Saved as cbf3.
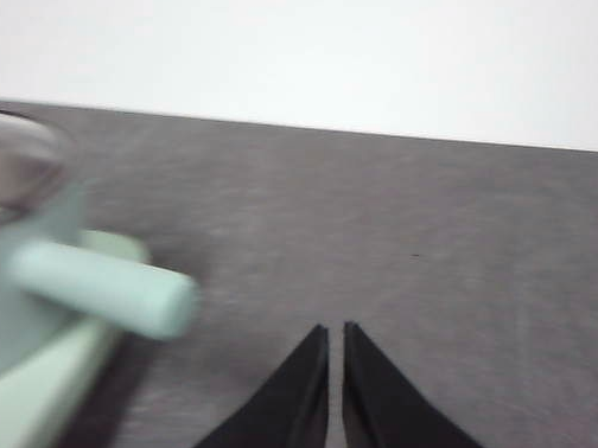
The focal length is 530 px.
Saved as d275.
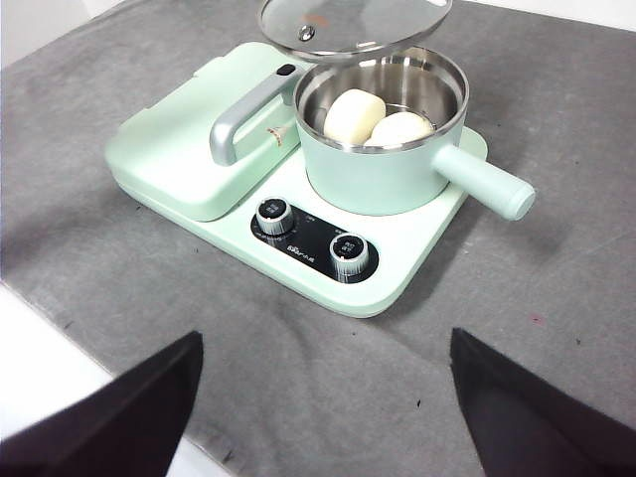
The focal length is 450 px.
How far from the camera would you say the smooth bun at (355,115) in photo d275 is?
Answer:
41.4 cm
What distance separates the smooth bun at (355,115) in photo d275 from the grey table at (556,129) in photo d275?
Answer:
29.0 cm
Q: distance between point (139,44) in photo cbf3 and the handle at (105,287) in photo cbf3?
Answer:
54.8 cm
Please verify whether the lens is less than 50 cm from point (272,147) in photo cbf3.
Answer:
nope
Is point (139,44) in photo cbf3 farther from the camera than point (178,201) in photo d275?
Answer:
yep
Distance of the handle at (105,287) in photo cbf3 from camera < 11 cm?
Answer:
nope
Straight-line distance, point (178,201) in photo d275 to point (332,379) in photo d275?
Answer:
21.9 cm
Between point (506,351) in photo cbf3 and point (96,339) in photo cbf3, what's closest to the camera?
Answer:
point (96,339) in photo cbf3
